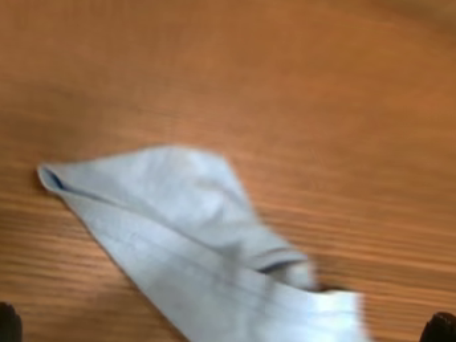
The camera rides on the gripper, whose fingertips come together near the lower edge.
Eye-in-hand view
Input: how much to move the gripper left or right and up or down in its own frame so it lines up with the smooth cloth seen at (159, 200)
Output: 2.8 cm to the left; 2.4 cm down
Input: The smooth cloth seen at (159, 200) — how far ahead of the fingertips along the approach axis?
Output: ~9.9 cm
